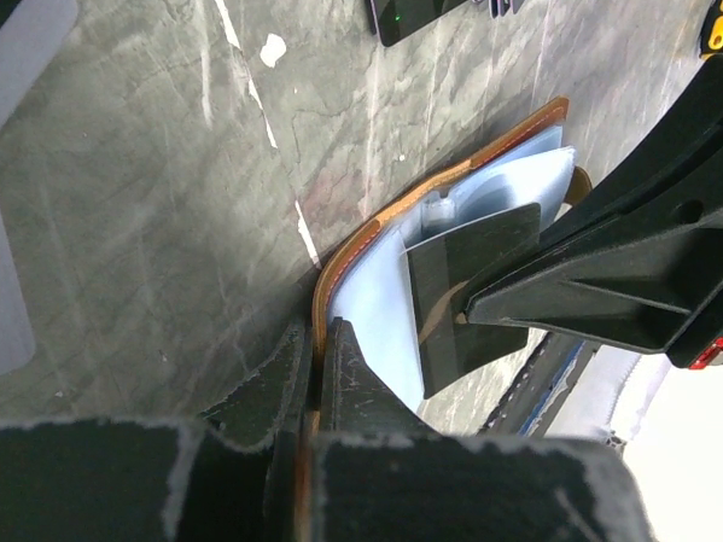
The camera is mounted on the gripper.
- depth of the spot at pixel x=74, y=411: 0.107 m
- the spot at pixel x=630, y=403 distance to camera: 0.713 m
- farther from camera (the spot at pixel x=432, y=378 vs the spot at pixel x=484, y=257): the spot at pixel x=432, y=378
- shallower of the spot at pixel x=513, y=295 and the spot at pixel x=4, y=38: the spot at pixel x=4, y=38
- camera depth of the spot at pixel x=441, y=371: 0.217 m
